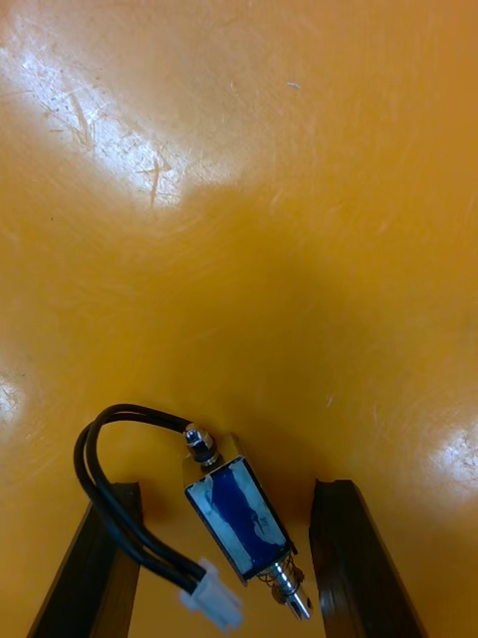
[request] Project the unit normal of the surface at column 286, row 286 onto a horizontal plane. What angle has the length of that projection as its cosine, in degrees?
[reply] approximately 90 degrees
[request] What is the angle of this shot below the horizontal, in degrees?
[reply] approximately 76 degrees
